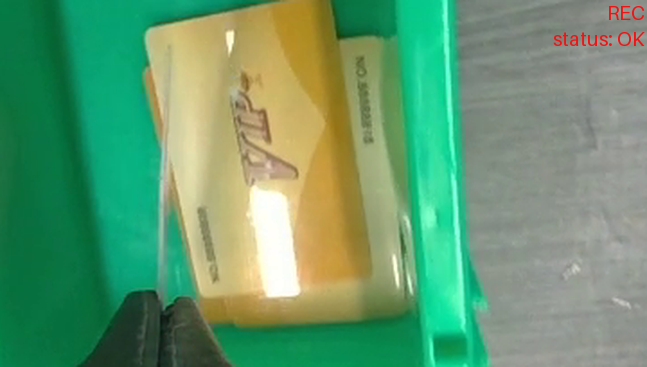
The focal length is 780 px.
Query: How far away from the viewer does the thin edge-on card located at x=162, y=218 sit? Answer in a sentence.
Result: It's roughly 23.5 cm from the lens.
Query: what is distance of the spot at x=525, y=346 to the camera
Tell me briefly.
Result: Around 25.0 cm.
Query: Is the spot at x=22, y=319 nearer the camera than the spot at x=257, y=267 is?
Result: yes
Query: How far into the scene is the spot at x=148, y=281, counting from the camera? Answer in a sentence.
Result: The depth is 24.6 cm.
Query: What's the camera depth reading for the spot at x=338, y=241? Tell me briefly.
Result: Depth: 23.8 cm.
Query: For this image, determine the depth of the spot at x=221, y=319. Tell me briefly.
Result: 24.2 cm or so.
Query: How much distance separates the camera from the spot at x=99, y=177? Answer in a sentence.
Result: Its depth is about 23.7 cm.
